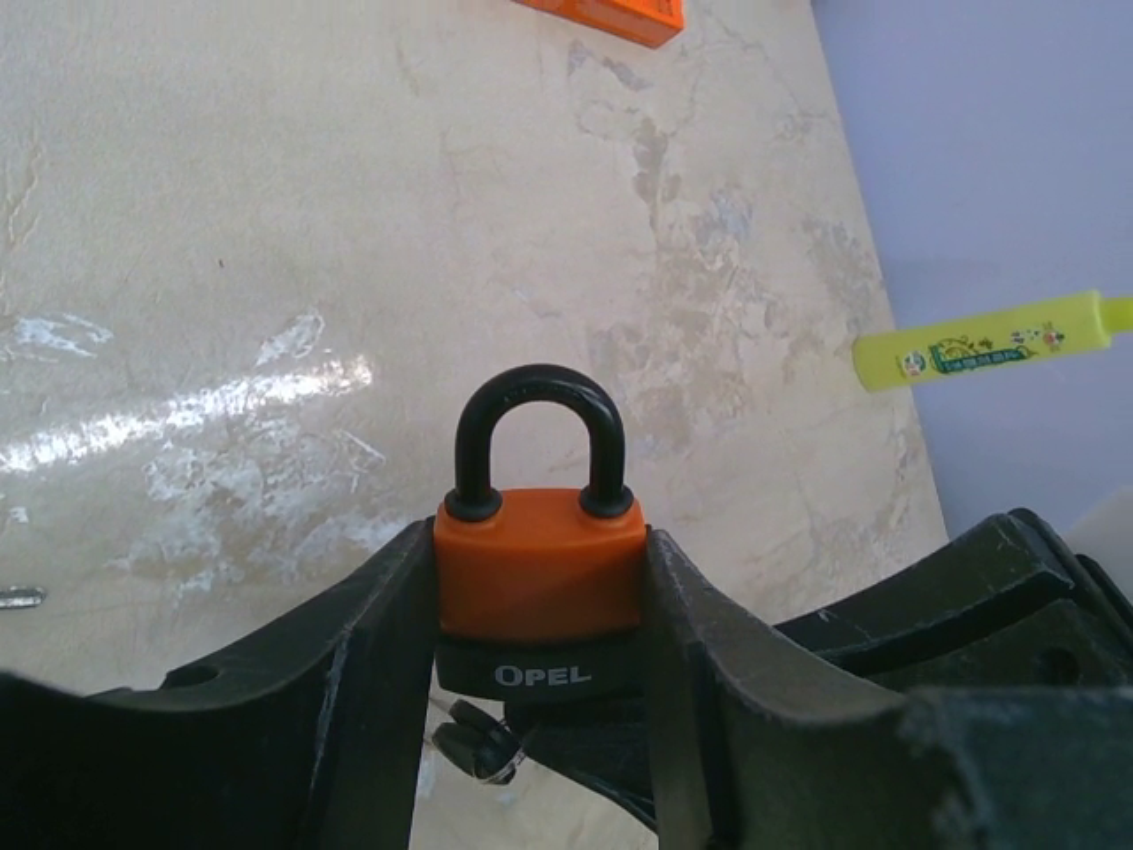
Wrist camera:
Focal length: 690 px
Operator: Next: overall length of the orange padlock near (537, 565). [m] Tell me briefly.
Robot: End to end, the orange padlock near (537, 565) spans about 0.068 metres.
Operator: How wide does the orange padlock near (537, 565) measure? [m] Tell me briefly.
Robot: The physical width of the orange padlock near (537, 565) comes out to 0.040 metres.
